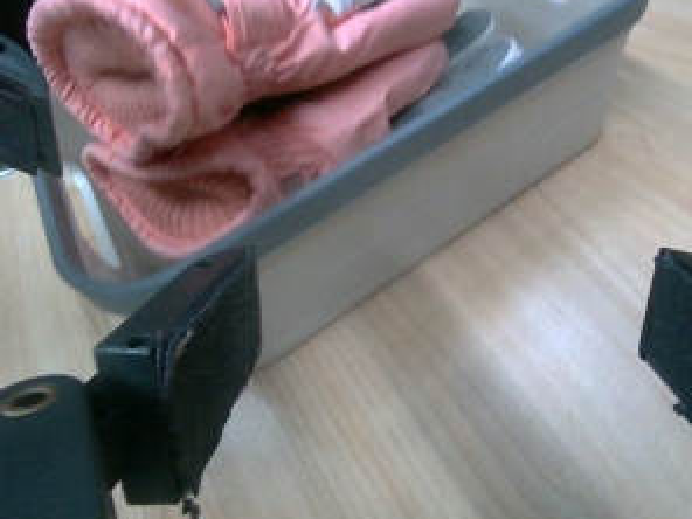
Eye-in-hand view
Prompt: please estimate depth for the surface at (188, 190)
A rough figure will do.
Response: The surface at (188, 190) sits about 20 centimeters away.

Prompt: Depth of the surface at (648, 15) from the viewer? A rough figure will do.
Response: I'd estimate 31 centimeters.

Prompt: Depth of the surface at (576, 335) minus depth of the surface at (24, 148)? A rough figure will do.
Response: By about 11 centimeters.

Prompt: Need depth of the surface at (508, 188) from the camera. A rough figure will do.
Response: Roughly 24 centimeters from the viewpoint.

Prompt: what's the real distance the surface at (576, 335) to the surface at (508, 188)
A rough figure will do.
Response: It comes to 8 centimeters.

